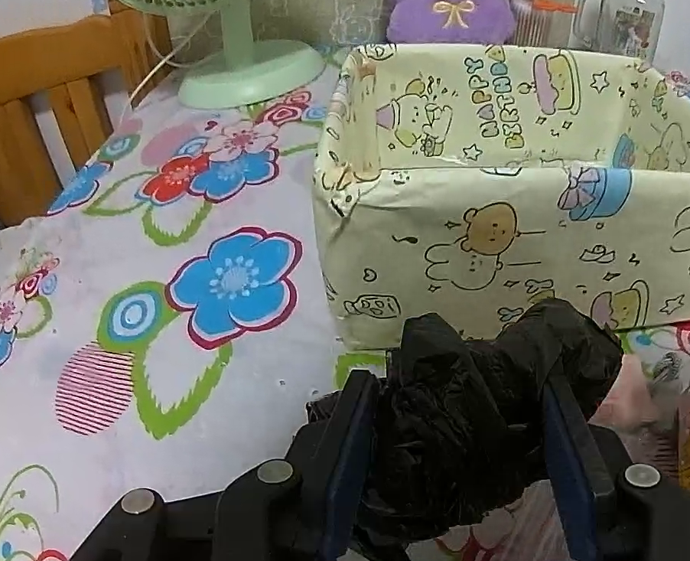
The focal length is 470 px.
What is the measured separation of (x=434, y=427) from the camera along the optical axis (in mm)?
104

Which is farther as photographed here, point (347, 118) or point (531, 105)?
point (531, 105)

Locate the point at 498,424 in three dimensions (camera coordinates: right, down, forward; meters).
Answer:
(0.035, 0.034, 0.103)

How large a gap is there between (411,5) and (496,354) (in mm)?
443

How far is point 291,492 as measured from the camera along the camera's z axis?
0.08 m

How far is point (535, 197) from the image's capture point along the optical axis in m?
0.15

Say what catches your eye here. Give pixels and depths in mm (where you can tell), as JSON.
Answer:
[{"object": "glass jar", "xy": [633, 4]}, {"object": "pale yellow box", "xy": [526, 233], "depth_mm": 160}, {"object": "crumpled black plastic bag", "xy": [480, 402], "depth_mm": 104}]

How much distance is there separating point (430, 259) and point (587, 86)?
0.616 ft

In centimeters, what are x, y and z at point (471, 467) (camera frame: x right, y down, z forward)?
(2.8, 4.5, 10.4)

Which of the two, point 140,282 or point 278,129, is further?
point 278,129

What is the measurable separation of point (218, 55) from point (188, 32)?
0.370ft

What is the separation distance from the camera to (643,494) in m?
0.06

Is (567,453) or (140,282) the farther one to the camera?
(140,282)

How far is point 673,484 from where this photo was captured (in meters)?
0.06

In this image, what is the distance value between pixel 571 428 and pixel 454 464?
30mm

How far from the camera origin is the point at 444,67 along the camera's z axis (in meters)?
0.26

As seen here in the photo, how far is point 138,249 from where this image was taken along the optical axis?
1.003 ft

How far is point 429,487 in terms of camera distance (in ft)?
0.34
